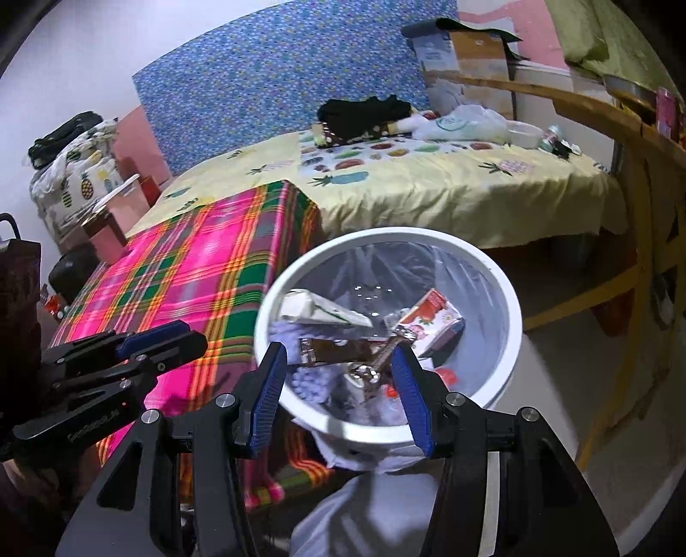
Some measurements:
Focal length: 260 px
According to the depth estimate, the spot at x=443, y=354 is 28 cm from the camera.
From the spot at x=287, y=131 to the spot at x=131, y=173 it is 109 cm.
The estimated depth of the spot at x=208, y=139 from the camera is 125 cm.
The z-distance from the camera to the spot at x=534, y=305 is 69 cm.
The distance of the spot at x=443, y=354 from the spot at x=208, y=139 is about 160 cm.
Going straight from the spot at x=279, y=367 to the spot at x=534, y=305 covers 90 cm.
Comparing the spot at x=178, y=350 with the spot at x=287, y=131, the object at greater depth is the spot at x=287, y=131.
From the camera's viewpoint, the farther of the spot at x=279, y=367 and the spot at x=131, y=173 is the spot at x=131, y=173.
